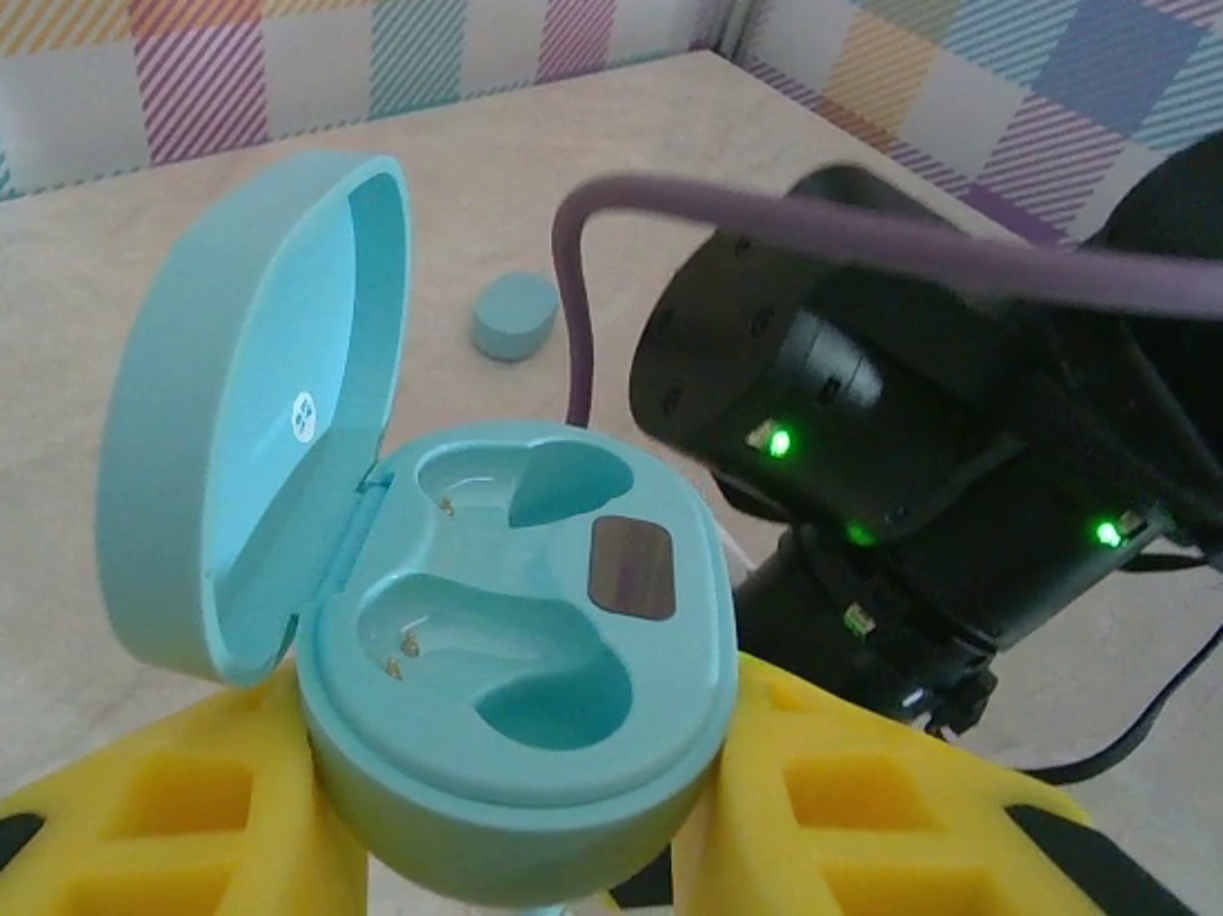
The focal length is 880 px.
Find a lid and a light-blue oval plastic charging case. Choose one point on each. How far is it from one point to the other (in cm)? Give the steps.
Lid: at (285, 421), depth ≈ 9.4 cm
Light-blue oval plastic charging case: at (503, 599), depth ≈ 8.2 cm
Offset in the image plane ≈ 2.9 cm
Depth offset = 9.4 - 8.2 = 1.2 cm
Straight-line distance = √(offset in the image plane² + depth offset²) = √(2.9² + 1.2²) = 3.1 cm
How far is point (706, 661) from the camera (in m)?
0.07
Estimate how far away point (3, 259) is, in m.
0.49
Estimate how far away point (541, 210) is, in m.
0.61
